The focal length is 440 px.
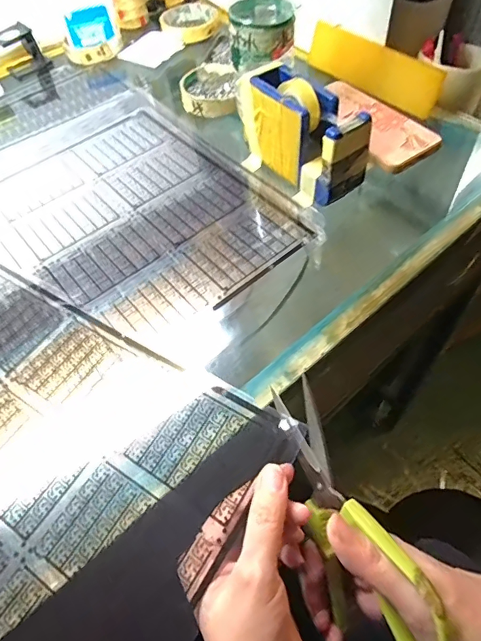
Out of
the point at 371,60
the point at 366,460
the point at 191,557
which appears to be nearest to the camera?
the point at 191,557

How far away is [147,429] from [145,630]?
0.626 ft

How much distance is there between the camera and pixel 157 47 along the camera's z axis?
0.636 m

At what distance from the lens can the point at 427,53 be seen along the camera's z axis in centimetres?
51.0

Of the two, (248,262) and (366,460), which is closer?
(248,262)

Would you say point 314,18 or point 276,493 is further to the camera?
point 314,18

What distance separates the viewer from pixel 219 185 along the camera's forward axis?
1.484ft

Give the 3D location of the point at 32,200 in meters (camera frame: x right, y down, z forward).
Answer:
(-0.214, -0.124, 0.459)

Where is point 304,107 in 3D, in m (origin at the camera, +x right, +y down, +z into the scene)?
(0.057, -0.188, 0.385)

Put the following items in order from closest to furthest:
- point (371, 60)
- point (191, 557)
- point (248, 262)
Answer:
1. point (191, 557)
2. point (248, 262)
3. point (371, 60)

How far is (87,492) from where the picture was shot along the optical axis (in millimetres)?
291

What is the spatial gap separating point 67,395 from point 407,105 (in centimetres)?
48.6

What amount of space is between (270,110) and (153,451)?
0.314 meters

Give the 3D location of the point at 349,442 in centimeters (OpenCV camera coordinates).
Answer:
(26.8, 29.9, 109.4)

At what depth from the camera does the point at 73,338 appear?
35.8 cm

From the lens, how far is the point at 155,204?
0.442 m

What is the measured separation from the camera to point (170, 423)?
0.307 metres

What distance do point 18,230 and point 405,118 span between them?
42.3 centimetres

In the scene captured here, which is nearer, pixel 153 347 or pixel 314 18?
pixel 153 347

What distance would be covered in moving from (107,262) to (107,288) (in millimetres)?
30

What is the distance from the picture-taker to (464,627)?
22.4 centimetres

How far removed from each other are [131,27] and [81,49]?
0.113 metres

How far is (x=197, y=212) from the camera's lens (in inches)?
17.06
